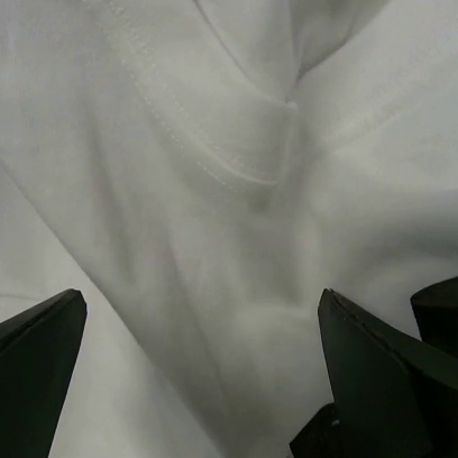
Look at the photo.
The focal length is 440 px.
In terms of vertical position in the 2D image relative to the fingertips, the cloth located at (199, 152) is further up.
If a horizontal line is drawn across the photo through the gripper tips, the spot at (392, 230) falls above it.
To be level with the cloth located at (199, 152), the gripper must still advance 60 millimeters.
